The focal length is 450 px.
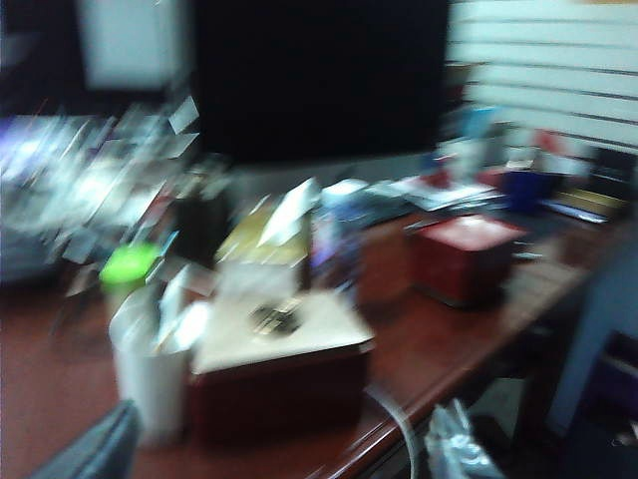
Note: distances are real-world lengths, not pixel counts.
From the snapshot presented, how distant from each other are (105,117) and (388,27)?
70.1cm

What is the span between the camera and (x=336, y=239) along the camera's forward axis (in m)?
0.527

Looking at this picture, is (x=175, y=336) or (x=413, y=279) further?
(x=413, y=279)

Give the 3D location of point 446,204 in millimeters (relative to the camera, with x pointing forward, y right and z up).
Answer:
(1076, 288, 81)

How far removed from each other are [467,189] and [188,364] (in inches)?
39.12

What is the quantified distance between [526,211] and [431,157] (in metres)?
0.296

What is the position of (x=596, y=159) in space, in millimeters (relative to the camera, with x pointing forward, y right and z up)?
(1216, 725, 210)

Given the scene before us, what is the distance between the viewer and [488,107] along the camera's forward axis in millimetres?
1383

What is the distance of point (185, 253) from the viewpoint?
2.173ft

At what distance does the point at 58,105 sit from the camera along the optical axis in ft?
3.409

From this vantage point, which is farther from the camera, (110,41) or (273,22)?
(110,41)

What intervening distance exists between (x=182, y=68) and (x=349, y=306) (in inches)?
16.07

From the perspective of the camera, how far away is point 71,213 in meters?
0.793

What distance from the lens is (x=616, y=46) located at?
1.149m

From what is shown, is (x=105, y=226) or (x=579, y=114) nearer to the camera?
(x=105, y=226)

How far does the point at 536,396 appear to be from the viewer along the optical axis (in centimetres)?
136.4

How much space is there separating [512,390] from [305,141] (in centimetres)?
95.4

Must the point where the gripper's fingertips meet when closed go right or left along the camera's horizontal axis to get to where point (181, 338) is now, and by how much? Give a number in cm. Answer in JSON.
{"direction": "left", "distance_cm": 10.6}

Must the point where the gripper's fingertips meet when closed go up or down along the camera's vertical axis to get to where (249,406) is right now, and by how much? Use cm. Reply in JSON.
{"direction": "down", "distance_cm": 10.2}

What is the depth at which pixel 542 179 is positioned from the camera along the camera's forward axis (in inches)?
44.20

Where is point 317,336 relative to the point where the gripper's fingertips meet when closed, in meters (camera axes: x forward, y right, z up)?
(0.301, 0.003, -0.049)

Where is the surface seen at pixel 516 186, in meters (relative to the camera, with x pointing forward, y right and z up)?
(1.150, 0.485, 0.131)

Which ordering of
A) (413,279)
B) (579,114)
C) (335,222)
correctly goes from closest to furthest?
(335,222)
(413,279)
(579,114)

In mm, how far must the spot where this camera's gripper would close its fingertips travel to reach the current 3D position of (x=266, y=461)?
321

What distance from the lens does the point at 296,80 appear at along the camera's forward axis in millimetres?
774

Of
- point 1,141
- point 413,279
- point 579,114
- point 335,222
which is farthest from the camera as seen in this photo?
point 579,114

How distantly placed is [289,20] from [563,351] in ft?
3.972
